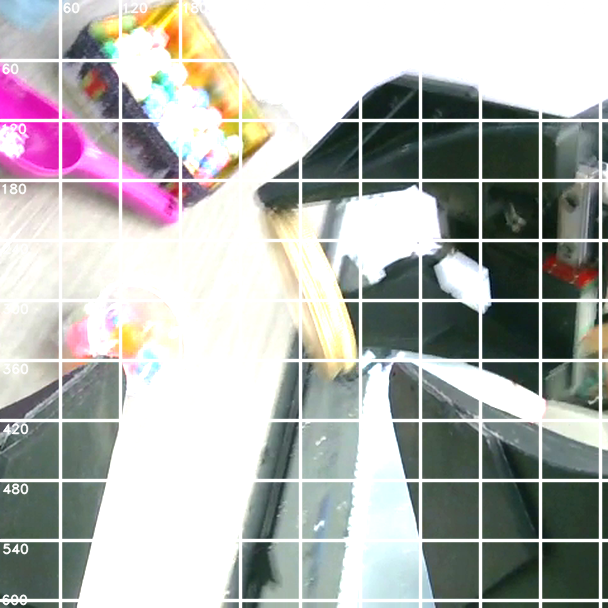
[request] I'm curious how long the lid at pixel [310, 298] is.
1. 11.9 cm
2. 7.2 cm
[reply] 2
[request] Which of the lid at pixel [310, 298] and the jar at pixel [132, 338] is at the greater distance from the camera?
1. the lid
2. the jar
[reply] 2
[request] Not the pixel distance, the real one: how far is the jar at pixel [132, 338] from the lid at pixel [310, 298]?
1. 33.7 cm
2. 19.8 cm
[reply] 2
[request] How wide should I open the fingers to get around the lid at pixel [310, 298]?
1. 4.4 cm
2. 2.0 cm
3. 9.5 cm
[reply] 2
